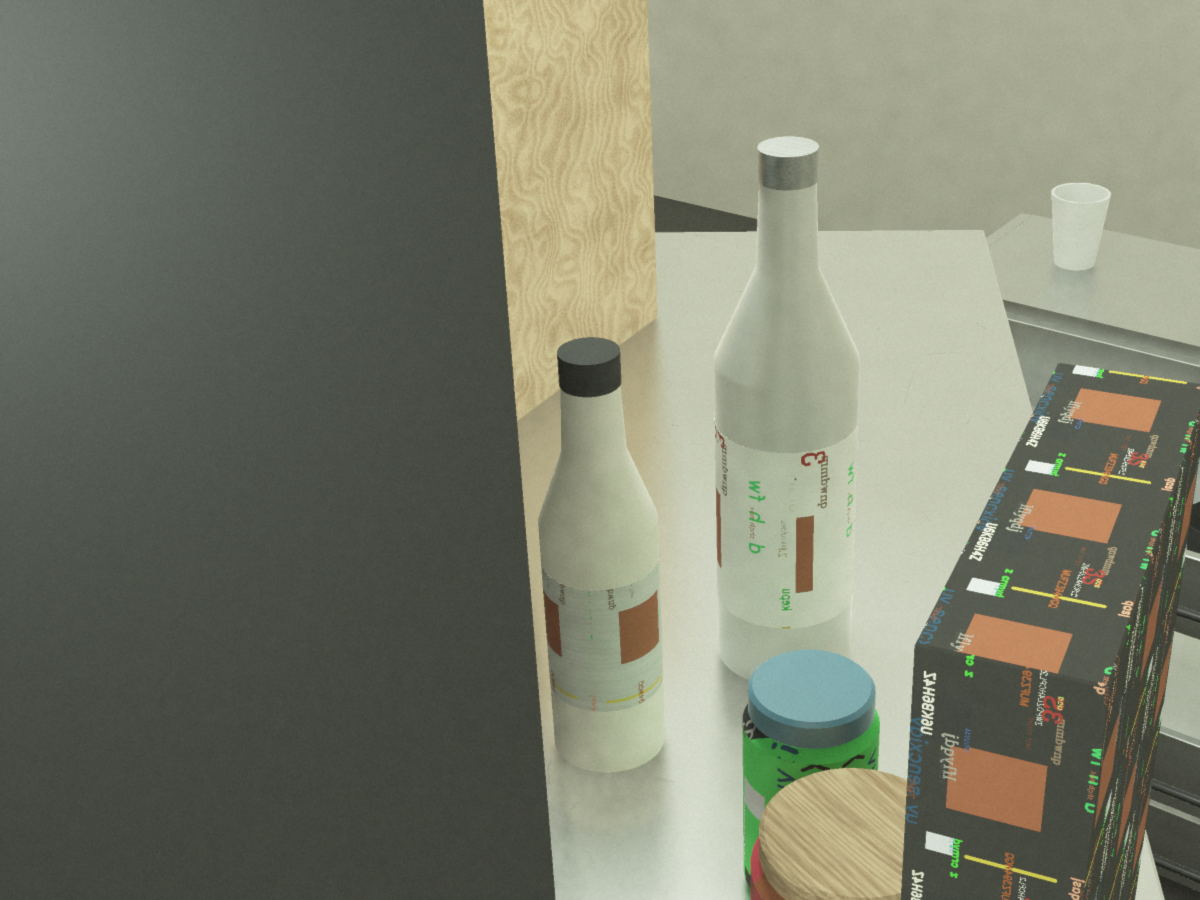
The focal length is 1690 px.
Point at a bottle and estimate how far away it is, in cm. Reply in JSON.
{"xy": [601, 575], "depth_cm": 82.5}
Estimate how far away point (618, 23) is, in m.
1.223
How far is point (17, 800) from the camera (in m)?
0.515
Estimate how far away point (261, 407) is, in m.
0.457
